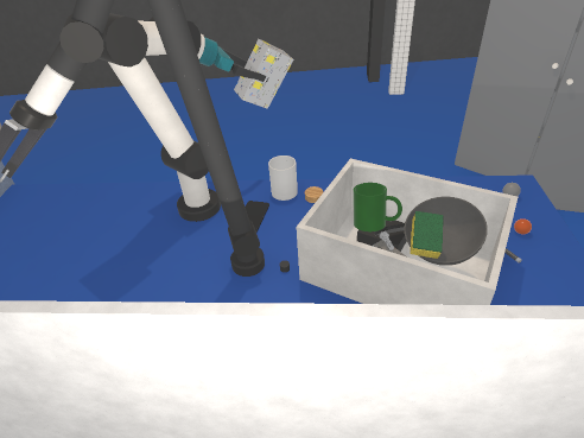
Comparing the box located at <267, 67> and the bowl located at <456, 229>, the more distant object is the box.
distance from the box located at <267, 67> to the mug located at <373, 207> is roughly 546 mm
The camera sees the mug located at <373, 207> at a depth of 935 mm.
In camera coordinates, the sponge located at <426, 234> has a depth of 884 mm.
